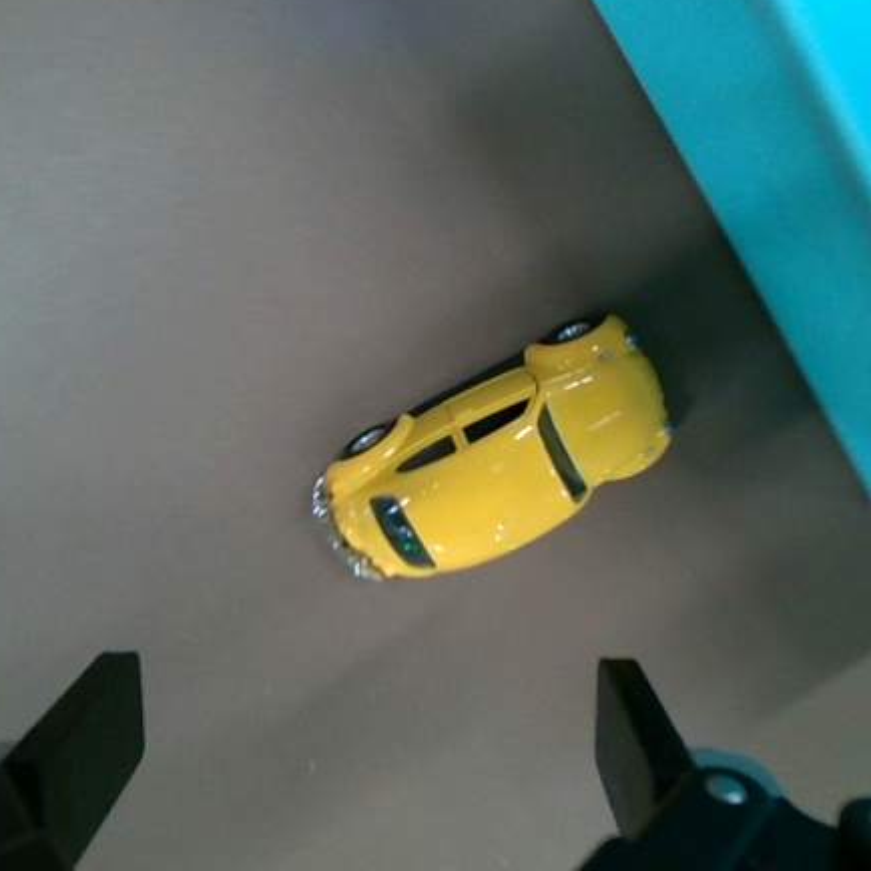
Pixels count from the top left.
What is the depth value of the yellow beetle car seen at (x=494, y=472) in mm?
211 millimeters
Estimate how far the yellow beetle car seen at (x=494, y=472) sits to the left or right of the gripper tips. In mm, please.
Right 29 millimeters
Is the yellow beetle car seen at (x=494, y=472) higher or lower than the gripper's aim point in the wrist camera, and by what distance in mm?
Up 32 millimeters
